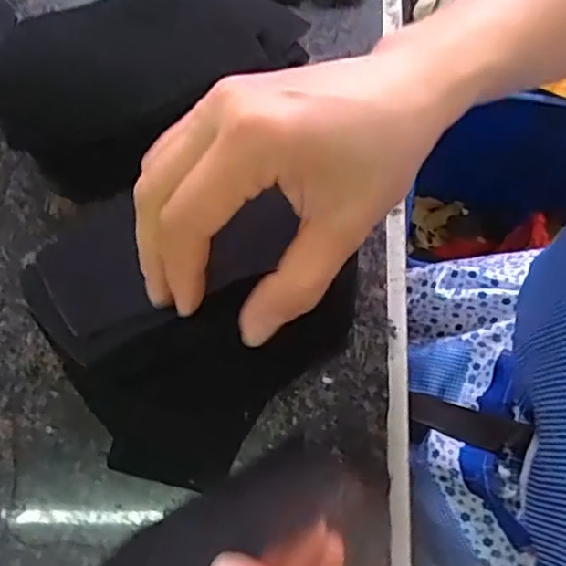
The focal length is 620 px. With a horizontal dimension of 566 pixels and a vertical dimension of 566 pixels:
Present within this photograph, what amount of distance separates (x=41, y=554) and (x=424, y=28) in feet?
1.099

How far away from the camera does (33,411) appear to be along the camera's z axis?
0.365 metres

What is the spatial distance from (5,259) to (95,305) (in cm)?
10.8

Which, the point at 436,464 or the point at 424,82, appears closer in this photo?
the point at 424,82

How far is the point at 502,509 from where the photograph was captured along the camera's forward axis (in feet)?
1.301

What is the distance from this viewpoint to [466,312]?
0.472 meters

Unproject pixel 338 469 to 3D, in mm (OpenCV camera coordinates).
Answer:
(31, 106, 352)

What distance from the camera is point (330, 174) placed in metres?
0.235

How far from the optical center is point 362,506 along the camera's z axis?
13.55 inches

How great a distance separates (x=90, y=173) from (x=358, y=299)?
0.191 meters

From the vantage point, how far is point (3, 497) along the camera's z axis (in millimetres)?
349

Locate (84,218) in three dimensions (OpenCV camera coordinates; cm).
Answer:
(-13.0, -4.2, 40.1)

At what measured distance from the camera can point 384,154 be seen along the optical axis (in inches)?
9.48

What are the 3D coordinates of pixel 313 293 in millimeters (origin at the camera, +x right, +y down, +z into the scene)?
(12, 4, 242)

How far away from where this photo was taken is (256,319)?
0.243 meters

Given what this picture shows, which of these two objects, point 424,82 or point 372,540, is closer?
point 424,82

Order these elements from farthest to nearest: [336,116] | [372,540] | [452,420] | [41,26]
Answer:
[452,420] → [41,26] → [372,540] → [336,116]

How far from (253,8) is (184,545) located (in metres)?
0.318

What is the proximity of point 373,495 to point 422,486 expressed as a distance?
81 millimetres

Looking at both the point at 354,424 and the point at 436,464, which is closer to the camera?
the point at 354,424

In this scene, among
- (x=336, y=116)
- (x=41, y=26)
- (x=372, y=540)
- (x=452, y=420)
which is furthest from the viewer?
(x=452, y=420)

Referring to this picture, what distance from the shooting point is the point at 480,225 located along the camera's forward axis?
105.1cm

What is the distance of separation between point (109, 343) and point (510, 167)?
0.838 metres
